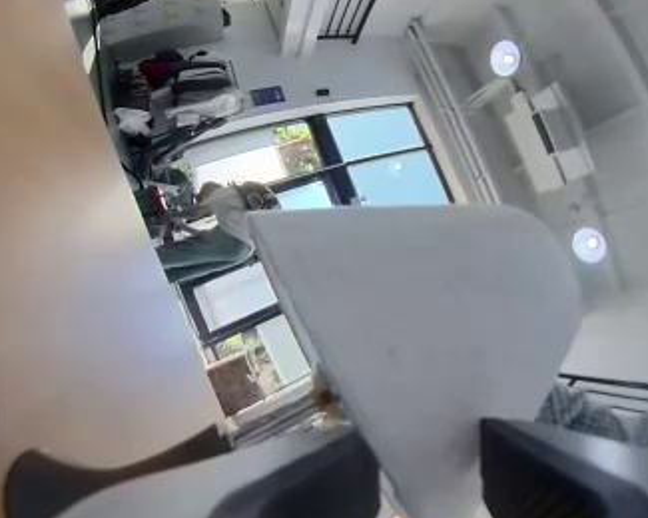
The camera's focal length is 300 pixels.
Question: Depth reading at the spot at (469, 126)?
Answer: 4.10 m

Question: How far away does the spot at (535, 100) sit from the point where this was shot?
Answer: 3.14 m

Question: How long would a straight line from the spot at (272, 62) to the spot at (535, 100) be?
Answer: 3.63 m

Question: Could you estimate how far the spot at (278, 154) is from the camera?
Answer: 4.09 m

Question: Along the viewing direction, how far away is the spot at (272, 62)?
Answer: 3.93 m

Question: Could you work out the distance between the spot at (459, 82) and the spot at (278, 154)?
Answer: 3.32 m

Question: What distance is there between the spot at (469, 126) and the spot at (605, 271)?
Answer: 3.19 m

